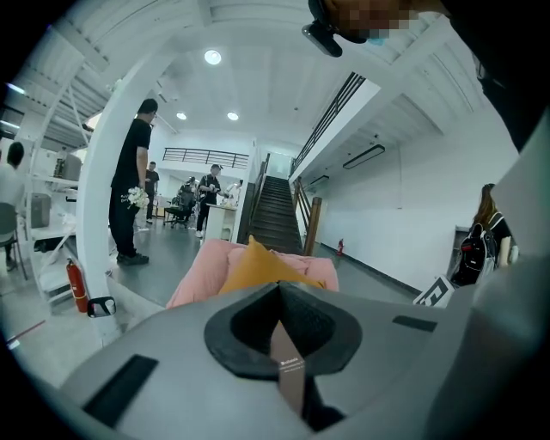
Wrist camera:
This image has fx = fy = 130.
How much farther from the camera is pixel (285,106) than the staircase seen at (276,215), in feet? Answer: About 2.1 feet.
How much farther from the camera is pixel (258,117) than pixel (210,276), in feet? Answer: About 15.1 feet.
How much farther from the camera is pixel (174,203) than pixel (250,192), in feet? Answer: About 1.4 feet.
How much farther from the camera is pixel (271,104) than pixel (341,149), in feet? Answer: About 5.4 feet.
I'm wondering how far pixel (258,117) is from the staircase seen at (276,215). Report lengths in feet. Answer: About 15.9 feet apart.
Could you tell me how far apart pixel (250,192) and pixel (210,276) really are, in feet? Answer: Straight line: 6.8 feet.
